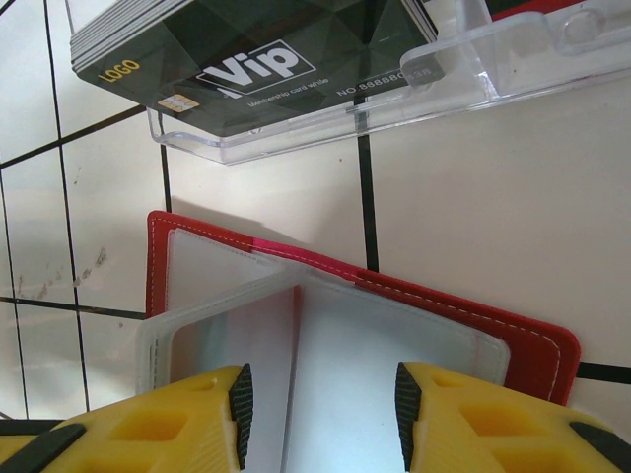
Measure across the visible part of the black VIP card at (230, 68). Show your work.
Physical span ≈ 8.1 cm
Endpoints: (84, 68), (398, 68)
Span in pixels = 398 - 84 = 314 px
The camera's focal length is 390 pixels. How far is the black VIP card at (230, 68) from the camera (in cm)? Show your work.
Distance = focal length · physical span / span in pixels = 390 · 8.1 / 314 = 10.1 cm
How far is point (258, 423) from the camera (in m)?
0.11
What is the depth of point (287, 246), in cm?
13.5
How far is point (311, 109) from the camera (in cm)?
12.1
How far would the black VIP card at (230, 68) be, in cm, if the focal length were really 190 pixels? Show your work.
Distance = focal length · physical span / span in pixels = 190 · 8.1 / 314 = 4.9 cm
